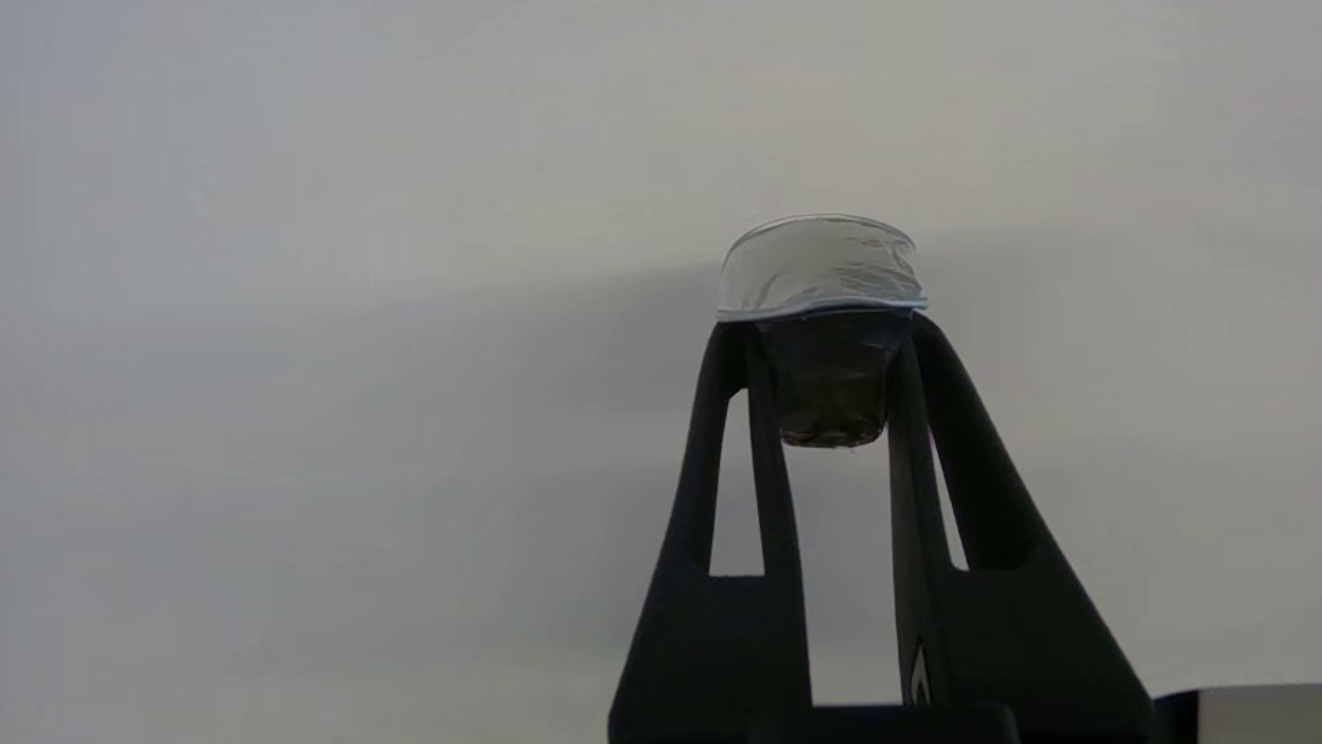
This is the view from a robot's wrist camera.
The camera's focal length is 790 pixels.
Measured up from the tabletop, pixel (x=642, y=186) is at 0.000 m.
